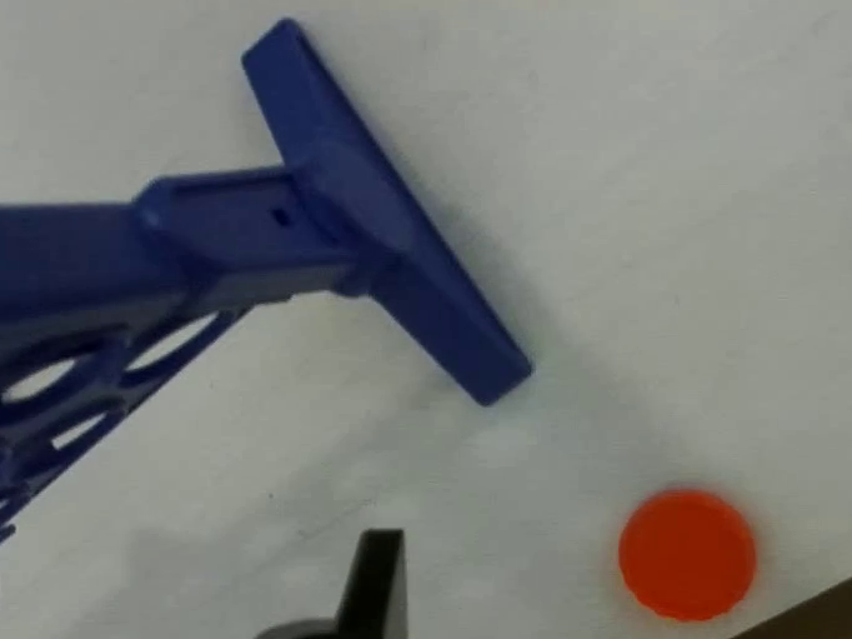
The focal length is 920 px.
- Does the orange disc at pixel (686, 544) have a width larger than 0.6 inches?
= Yes
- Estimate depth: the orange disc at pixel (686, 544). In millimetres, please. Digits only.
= 216
